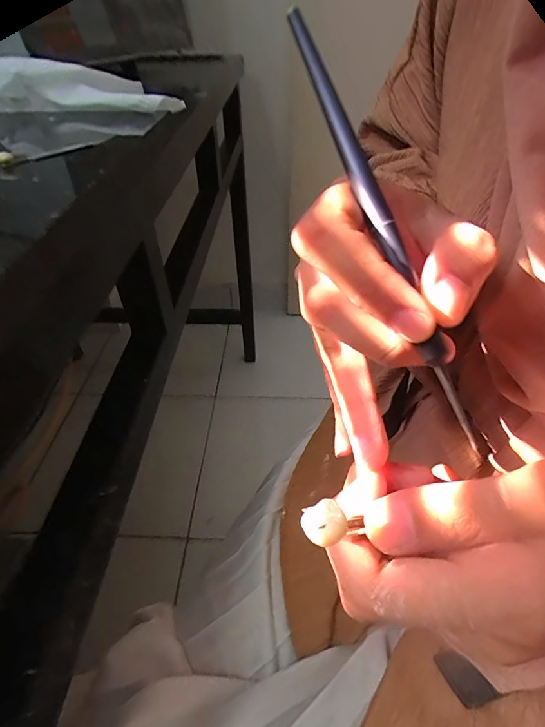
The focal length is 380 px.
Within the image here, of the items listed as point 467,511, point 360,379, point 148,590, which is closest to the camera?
point 467,511

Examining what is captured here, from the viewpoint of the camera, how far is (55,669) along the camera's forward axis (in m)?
0.165

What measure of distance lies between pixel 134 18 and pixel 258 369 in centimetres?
92.2

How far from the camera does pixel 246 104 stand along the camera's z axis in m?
0.751

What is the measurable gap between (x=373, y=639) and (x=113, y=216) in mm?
275

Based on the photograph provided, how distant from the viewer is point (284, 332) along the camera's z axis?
4.207 feet

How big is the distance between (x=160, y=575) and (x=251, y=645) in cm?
65.1

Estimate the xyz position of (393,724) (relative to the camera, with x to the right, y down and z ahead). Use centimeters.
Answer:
(5.5, 16.3, 16.9)

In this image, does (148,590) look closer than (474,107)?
No

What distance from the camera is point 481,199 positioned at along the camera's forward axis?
18.8cm

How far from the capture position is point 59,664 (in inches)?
6.57

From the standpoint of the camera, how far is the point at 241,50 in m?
0.708

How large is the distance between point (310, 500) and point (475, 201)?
0.223 meters

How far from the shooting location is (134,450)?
23.9 cm

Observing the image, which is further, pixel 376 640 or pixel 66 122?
pixel 66 122

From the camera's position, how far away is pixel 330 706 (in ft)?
0.612

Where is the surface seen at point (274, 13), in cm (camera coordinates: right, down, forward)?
(0.3, -72.0, 78.1)

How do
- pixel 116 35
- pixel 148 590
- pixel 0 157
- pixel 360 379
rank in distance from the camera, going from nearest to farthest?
pixel 360 379 → pixel 0 157 → pixel 116 35 → pixel 148 590

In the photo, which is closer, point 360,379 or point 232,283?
point 360,379

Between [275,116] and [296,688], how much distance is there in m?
0.998

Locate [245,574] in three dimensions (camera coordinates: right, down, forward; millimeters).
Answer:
(-18, 145, 258)

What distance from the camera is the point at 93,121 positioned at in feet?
1.121

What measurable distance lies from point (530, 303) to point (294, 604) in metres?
0.218
